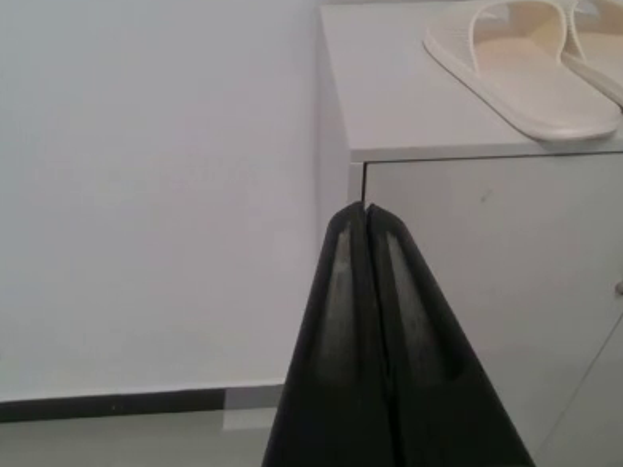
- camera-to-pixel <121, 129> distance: 67cm.
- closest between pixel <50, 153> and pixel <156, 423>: Pixel <50, 153>.
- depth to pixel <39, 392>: 101cm.
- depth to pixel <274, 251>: 82cm.
